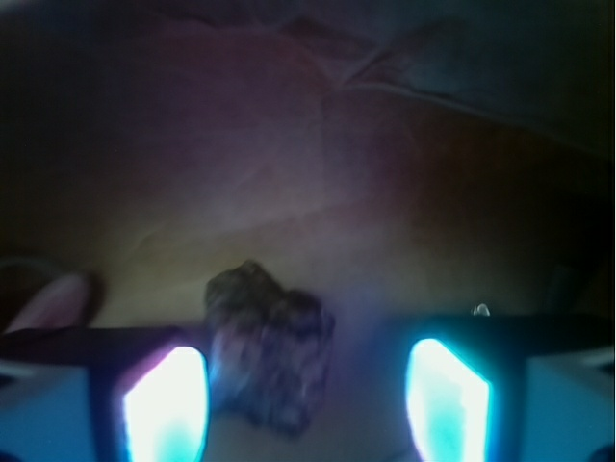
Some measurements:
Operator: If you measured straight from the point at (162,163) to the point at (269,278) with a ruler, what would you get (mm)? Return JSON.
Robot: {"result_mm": 46}
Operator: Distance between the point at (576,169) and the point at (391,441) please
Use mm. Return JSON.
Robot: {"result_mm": 96}
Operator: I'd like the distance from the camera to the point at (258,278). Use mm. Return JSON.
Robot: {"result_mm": 89}
